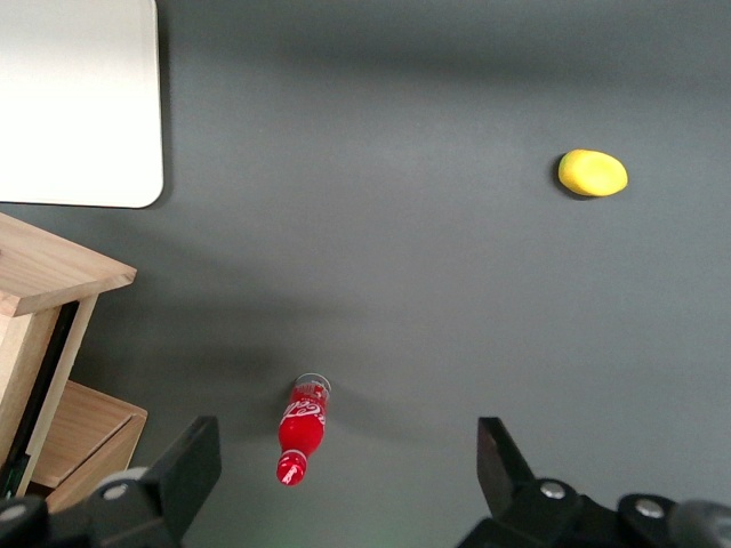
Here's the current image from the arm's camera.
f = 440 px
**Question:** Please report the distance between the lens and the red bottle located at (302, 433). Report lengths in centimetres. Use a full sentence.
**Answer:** Measured from the camera, the red bottle located at (302, 433) is 48.5 cm away.

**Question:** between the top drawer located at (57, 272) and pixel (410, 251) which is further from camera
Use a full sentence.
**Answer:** Of the top drawer located at (57, 272) and pixel (410, 251), the one with the larger depth is pixel (410, 251).

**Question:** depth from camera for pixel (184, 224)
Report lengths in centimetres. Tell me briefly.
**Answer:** In camera coordinates, pixel (184, 224) has a depth of 57.0 cm.

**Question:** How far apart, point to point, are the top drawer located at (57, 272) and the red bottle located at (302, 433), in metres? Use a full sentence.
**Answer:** The estimated distance from the red bottle located at (302, 433) to the top drawer located at (57, 272) is 0.284 m.

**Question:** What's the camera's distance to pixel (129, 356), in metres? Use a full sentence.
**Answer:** From where the picture was taken, pixel (129, 356) is about 0.601 m away.

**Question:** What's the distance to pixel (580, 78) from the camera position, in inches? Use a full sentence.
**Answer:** In this image, the depth of pixel (580, 78) is roughly 21.6 in.

